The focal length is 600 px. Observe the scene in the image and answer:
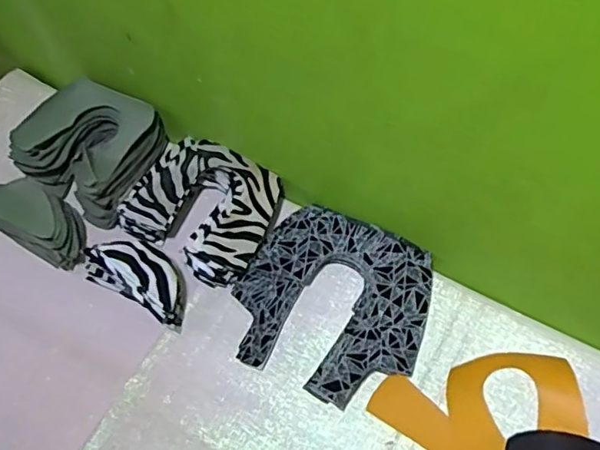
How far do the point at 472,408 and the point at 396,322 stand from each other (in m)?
0.108

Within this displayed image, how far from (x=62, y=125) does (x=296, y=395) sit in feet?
1.401

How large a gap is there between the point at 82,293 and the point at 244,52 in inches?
13.00

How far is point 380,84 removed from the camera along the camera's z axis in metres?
0.482

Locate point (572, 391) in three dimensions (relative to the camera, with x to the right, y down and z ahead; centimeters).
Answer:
(25.9, 15.8, 57.1)

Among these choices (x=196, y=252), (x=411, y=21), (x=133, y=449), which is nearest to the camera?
(x=411, y=21)

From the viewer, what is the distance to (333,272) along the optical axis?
2.190 ft

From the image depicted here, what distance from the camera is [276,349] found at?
618 mm

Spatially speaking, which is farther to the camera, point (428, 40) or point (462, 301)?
point (462, 301)

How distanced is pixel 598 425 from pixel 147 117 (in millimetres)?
576

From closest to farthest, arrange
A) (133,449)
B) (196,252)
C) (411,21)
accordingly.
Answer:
1. (411,21)
2. (133,449)
3. (196,252)

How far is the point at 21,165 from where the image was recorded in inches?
28.15

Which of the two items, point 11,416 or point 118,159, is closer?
point 11,416

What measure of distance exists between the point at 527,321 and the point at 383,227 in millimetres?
177

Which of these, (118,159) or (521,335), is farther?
(118,159)

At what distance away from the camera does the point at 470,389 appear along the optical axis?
0.585 m

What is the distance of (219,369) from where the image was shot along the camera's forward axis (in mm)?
617

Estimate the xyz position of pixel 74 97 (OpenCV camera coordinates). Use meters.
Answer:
(-0.278, -0.158, 0.736)

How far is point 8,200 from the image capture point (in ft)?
2.267

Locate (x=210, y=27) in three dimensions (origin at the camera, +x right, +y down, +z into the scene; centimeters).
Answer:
(-7.9, -17.5, 52.9)

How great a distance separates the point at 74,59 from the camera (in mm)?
746

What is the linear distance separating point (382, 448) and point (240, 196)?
0.987 feet

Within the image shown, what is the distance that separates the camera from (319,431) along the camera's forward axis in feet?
1.897
